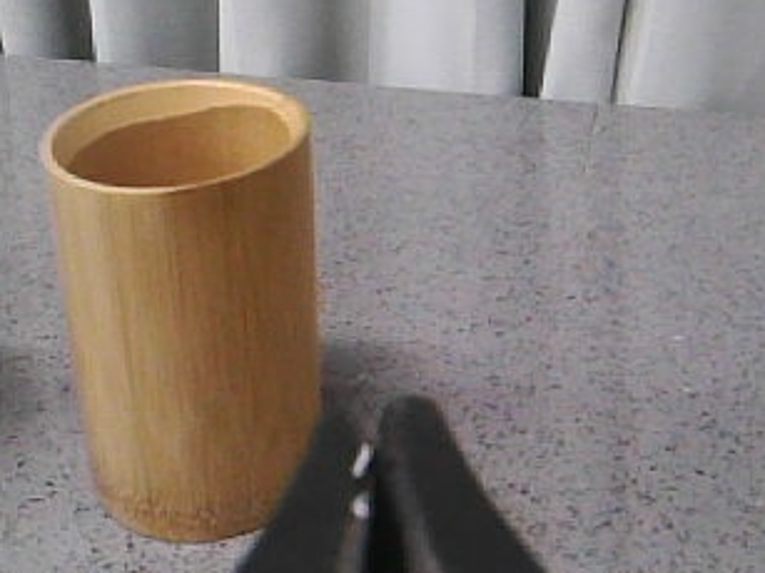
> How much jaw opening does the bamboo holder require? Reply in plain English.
76 millimetres wide.
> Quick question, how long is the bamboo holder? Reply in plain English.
Around 146 millimetres, longest side.
